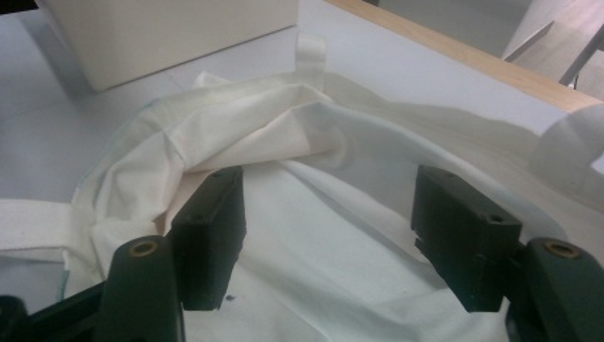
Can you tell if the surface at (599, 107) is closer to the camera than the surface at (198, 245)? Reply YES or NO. NO
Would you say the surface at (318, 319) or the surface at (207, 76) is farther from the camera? The surface at (207, 76)
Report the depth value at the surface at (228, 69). Roughly 14.3 in
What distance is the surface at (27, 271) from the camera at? Roughly 7.8 in
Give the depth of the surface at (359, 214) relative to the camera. Roughly 8.5 in
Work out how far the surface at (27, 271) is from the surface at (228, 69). Roughly 10.4 in
